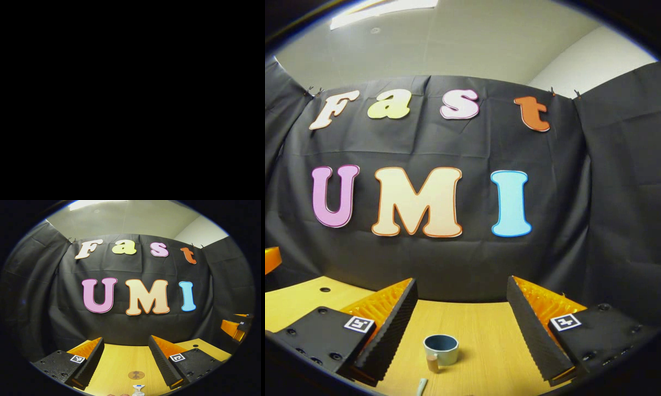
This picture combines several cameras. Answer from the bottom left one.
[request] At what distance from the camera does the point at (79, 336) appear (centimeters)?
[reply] 60.5 cm
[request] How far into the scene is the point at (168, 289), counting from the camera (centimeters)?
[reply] 65.6 cm
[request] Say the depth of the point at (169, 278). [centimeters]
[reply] 66.8 cm
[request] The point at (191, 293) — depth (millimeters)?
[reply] 649 mm
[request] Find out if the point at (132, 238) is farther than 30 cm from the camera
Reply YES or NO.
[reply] YES
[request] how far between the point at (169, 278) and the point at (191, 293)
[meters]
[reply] 0.267 m
